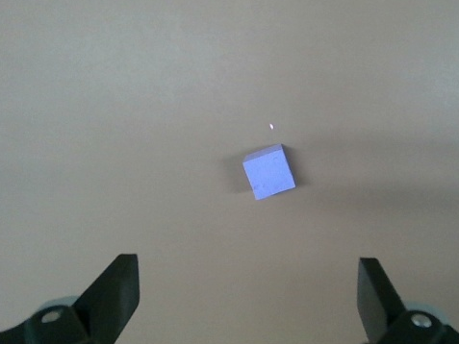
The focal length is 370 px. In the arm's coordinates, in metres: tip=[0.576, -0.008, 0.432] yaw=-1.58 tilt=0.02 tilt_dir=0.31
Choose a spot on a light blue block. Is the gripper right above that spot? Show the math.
Light blue block: pixel (266, 165)
Where the gripper would land: (267, 160)
Gap right in the picture: about -0.002 m
Gap up in the picture: about -0.009 m
Picture right, in the arm's axes = (cos(yaw), sin(yaw)) = (cos(-1.58), sin(-1.58)) = (-0.009, -1.000)
Picture up, in the arm's axes = (-sin(yaw), cos(yaw)) = (1.000, -0.009)
Move = gap right * picture right + gap up * picture up = -0.002 * (-0.009, -1.000) + (-0.009) * (1.000, -0.009) = (-0.009, 0.002) m
Target = tip + move = (0.576, -0.008) + (-0.009, 0.002) = (0.567, -0.006) m
Distance to move = sqrt((-0.009)^2 + 0.002^2) = 0.009 m
Lined up (within 0.02 m)? 0.009 < 0.02, so yes
